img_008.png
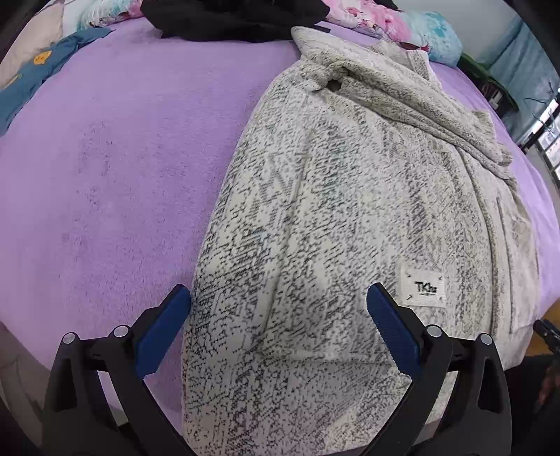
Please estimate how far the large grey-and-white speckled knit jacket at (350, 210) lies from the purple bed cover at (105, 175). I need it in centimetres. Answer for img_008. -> 19.9 cm
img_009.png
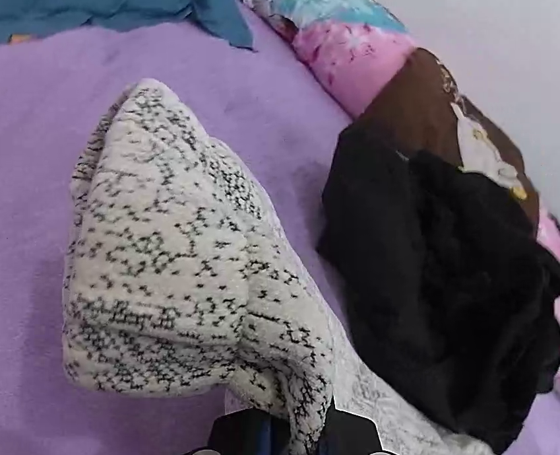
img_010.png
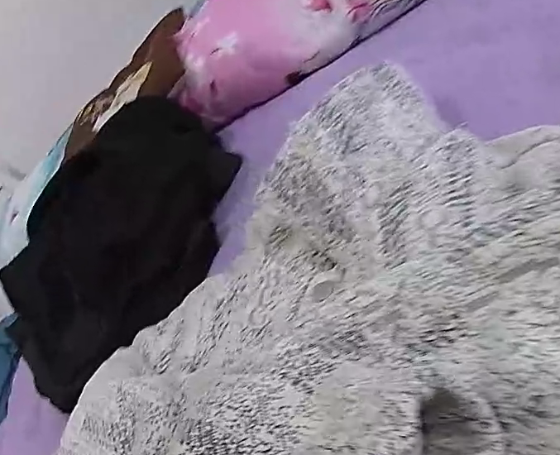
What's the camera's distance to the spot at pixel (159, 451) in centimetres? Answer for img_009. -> 21.2 cm
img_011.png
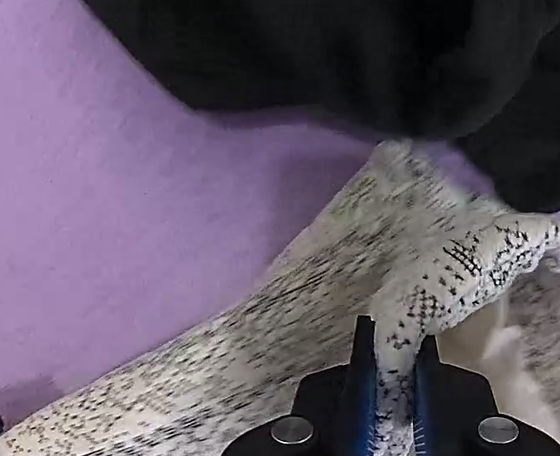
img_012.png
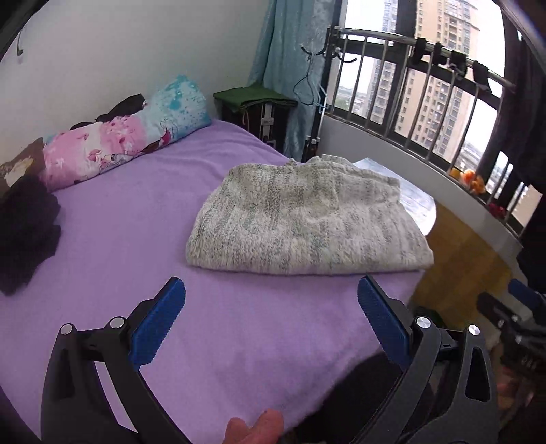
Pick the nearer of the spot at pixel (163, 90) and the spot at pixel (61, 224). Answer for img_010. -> the spot at pixel (61, 224)
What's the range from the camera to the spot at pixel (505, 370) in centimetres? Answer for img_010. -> 16.0 cm
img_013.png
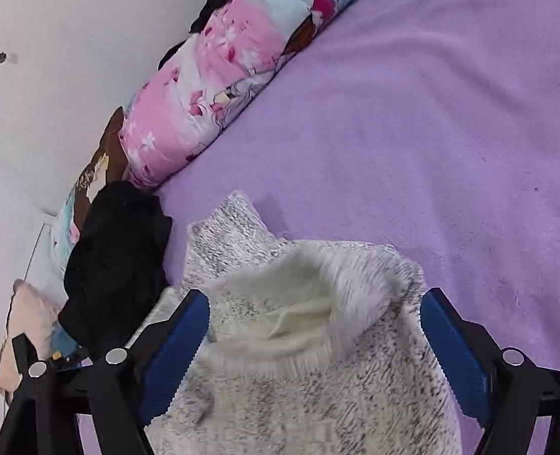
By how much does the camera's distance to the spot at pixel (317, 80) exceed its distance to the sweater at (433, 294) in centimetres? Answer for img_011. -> 3.8 cm
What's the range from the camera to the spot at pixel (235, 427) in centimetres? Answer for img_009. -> 8.4 cm
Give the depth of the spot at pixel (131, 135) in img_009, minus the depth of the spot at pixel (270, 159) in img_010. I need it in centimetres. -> -54.4 cm
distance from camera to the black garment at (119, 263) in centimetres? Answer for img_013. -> 54.6 cm
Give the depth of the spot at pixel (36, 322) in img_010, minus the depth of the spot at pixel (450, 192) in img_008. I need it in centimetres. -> 38.5 cm
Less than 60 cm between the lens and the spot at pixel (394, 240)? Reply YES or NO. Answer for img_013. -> YES
